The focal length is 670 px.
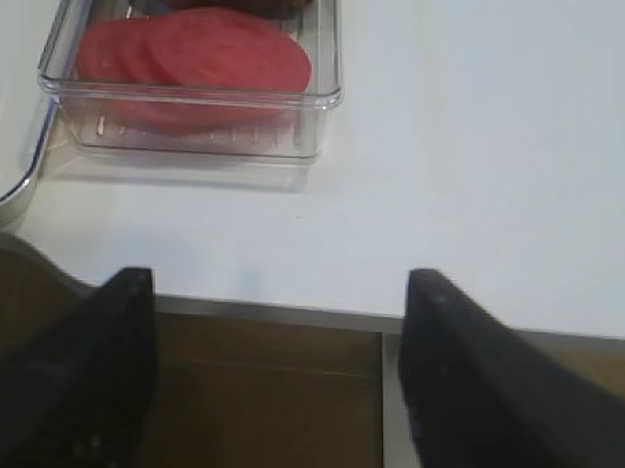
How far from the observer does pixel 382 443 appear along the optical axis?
39.09 inches

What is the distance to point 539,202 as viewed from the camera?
324 mm

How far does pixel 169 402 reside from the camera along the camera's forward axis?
3.274ft

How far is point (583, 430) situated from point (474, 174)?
0.27 m

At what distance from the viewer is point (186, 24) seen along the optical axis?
32.6 centimetres

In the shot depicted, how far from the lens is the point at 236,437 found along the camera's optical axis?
0.98 m

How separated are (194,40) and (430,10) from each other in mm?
152

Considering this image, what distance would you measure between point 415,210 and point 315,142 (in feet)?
0.19

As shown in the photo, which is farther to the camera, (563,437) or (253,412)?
(253,412)

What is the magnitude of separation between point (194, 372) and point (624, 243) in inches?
31.58

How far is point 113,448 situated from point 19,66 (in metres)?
0.30

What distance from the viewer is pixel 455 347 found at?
3.71 inches

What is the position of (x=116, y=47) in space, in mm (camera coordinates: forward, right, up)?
(317, -95, 91)

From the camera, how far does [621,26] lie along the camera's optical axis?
1.297ft

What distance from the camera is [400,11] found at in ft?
1.28

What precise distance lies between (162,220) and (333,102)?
0.307ft

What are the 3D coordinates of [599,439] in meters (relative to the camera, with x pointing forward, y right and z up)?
(0.068, 0.027, -0.019)

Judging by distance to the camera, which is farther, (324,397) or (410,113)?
(324,397)

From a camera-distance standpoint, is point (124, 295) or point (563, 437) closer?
point (563, 437)

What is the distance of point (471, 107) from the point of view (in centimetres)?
35.3

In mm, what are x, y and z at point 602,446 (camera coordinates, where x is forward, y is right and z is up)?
(66, 27, -20)

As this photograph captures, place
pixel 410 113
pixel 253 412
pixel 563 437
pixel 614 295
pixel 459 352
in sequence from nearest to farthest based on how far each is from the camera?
pixel 563 437 < pixel 459 352 < pixel 614 295 < pixel 410 113 < pixel 253 412

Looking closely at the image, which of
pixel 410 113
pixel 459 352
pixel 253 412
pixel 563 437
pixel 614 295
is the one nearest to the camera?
pixel 563 437
